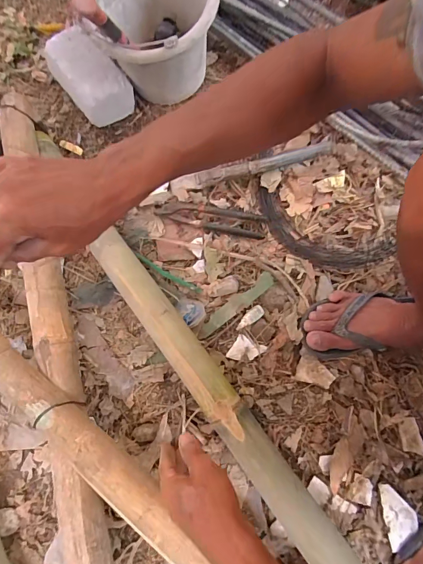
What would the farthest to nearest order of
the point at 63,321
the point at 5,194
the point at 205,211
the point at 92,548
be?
the point at 205,211 > the point at 63,321 > the point at 92,548 > the point at 5,194

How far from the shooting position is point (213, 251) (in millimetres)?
657

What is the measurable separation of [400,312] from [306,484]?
12.75 inches

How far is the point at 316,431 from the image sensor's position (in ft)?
1.872

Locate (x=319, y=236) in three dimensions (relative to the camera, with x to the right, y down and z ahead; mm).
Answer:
(208, -86, 676)

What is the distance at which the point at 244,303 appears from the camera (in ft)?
2.030

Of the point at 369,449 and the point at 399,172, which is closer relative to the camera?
the point at 369,449

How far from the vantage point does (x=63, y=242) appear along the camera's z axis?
312 millimetres

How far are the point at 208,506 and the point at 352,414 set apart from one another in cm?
35.8

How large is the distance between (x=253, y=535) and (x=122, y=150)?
1.173ft

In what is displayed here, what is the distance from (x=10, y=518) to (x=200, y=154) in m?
0.605

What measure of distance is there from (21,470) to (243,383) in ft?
1.302

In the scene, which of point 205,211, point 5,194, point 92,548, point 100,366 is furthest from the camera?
point 205,211

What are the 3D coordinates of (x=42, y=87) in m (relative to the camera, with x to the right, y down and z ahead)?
(-0.388, -0.442, 0.794)

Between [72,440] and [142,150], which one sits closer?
[142,150]

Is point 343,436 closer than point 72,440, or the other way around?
point 72,440

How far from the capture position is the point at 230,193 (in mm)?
716

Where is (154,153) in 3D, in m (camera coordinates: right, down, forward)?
(-0.052, -0.114, 0.310)

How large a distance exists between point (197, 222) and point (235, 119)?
1.151 ft

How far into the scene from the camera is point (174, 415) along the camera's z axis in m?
0.573

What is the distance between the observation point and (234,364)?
1.951ft

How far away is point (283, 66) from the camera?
31.9 cm

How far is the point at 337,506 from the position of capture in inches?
21.13
